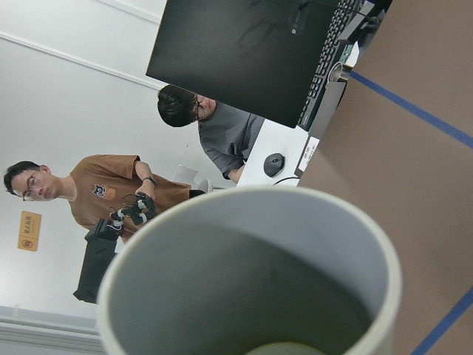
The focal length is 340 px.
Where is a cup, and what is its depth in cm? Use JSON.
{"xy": [256, 270], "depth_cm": 15.5}
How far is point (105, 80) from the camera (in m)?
2.393
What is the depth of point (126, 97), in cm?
246.2
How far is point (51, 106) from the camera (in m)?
2.421
